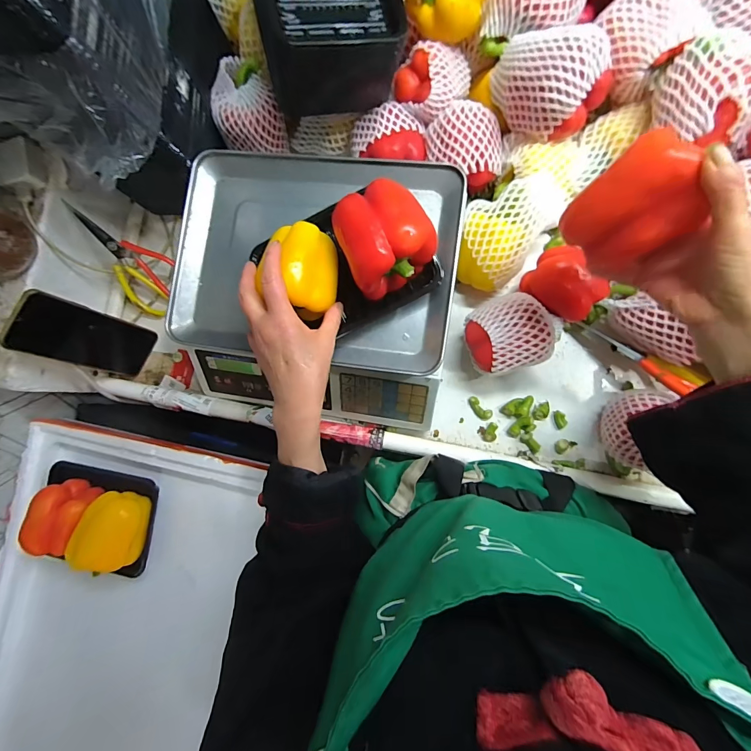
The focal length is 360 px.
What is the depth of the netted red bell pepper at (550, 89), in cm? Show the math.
Edges: (489, 83), (611, 83)
Actual size ≈ 13.3 cm
Size in pixels = 611 − 489 = 122 px
Distance = focal length × actual size / size in pixels = 360 × 13.3 / 122 = 39.2 cm
